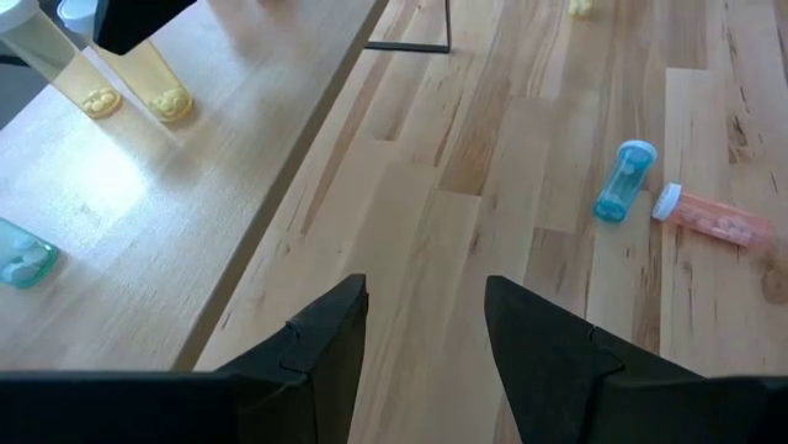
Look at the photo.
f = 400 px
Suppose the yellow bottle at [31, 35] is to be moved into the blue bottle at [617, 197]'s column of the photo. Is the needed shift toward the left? no
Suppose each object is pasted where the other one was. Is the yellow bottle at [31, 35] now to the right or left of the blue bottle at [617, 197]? right
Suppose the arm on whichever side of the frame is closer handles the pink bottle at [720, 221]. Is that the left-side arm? no
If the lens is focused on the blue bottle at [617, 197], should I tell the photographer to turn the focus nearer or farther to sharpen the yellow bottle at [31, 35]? nearer
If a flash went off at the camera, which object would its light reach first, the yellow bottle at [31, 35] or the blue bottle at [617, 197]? the yellow bottle
